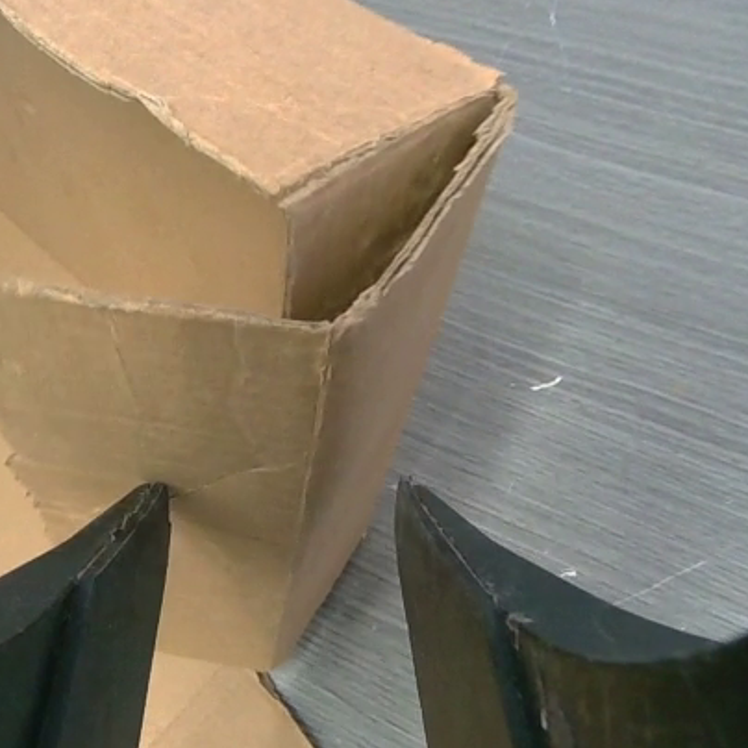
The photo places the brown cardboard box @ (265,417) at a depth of 12.3 centimeters.
